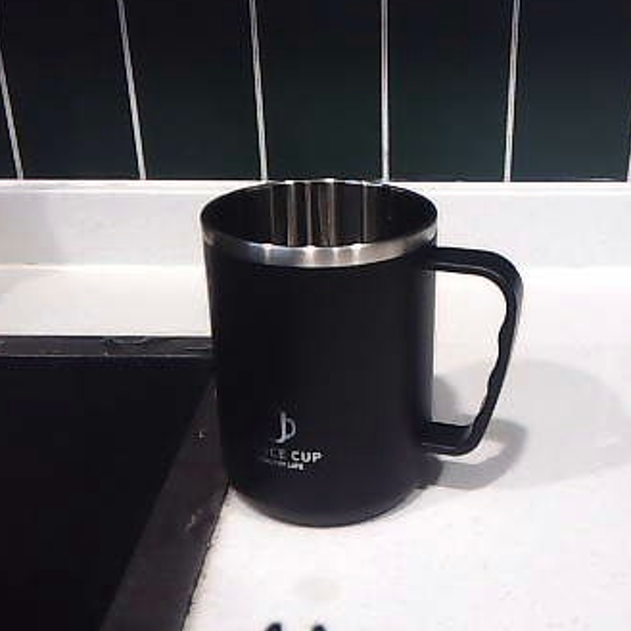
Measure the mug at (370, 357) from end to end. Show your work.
Real size ≈ 12.9 cm
Endpoints: (354, 182), (386, 512)
Apparent size = √((386 − 354)² + (512 − 182)²) = 332 px
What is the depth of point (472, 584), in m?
0.29
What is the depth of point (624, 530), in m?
0.32
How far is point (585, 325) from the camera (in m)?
0.49
